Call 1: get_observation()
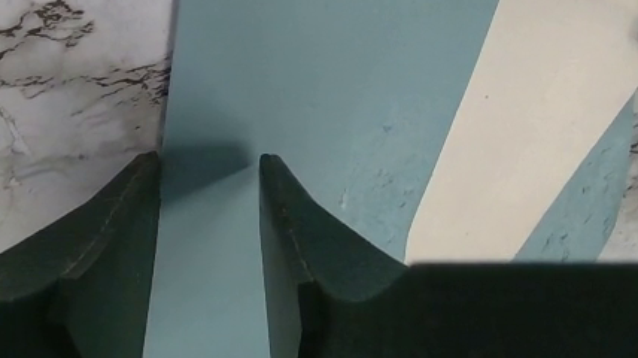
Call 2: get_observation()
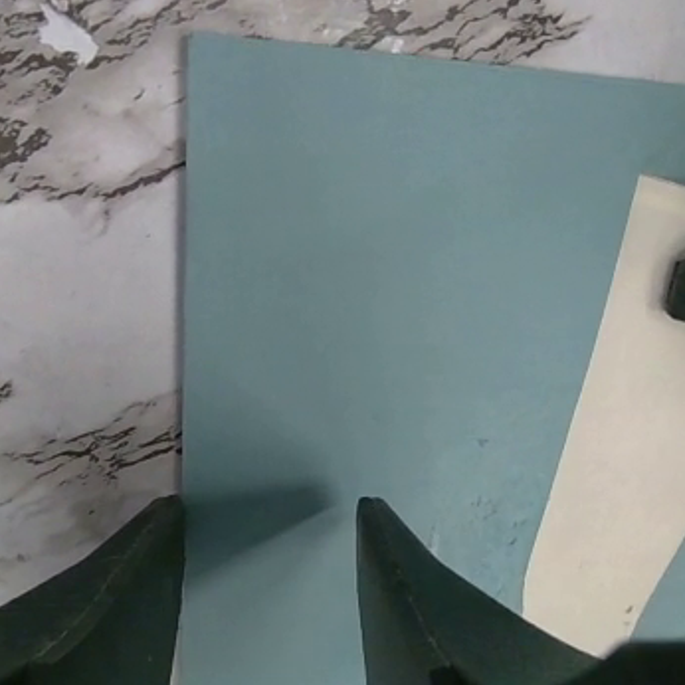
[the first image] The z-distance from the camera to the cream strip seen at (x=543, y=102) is 0.185 m.
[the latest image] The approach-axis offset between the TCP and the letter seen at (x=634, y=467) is 0.030 m.
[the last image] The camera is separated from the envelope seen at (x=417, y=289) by 0.153 m.
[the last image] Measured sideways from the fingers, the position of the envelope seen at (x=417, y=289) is 0.029 m to the right.
